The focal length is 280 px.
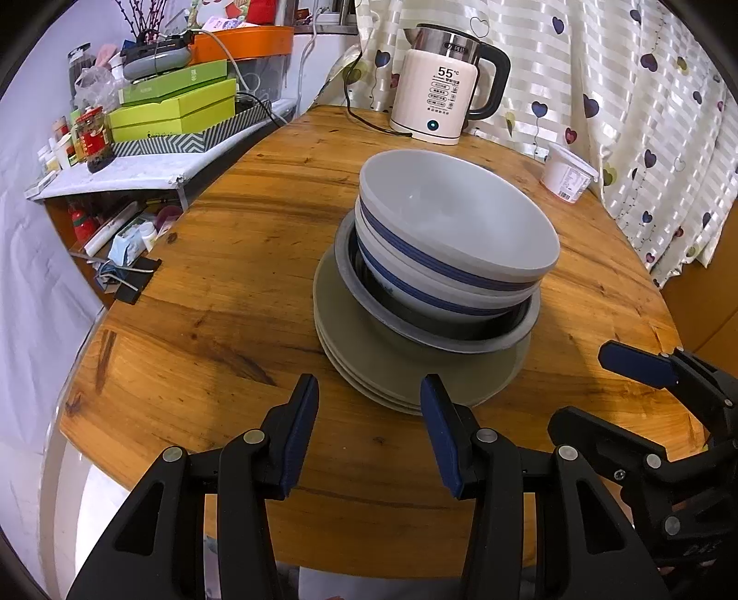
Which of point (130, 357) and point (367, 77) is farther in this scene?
point (367, 77)

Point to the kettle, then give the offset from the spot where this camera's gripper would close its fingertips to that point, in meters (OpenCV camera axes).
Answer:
(443, 87), offset (0.133, -0.416, 0.233)

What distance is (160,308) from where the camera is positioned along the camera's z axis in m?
0.179

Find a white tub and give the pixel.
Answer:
(570,173)

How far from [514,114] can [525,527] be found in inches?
31.64

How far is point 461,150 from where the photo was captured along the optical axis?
460 millimetres

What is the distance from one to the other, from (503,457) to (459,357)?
9.1 centimetres

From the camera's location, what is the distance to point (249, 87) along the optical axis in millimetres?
441

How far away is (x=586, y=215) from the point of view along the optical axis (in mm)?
417

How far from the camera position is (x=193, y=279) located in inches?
7.84

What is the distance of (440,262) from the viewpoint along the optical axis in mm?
103

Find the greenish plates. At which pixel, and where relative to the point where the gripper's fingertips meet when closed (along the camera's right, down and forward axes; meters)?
(405, 369), offset (0.021, -0.003, 0.017)

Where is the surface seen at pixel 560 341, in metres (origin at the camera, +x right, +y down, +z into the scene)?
(0.176, 0.029, 0.213)

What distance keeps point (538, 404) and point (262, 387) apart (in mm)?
194

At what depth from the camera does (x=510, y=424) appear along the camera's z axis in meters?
0.163

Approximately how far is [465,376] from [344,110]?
2.093 ft

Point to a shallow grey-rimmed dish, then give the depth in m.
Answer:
[442, 341], 0.121 m

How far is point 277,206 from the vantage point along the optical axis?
266 millimetres

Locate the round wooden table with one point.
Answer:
(194,323)

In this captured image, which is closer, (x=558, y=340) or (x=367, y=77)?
(x=558, y=340)

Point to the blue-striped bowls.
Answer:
[461,240]

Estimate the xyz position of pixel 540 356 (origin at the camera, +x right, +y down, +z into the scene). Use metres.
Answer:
(0.144, 0.039, 0.200)

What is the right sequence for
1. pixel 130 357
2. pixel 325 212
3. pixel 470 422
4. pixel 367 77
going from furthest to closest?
pixel 367 77
pixel 325 212
pixel 130 357
pixel 470 422
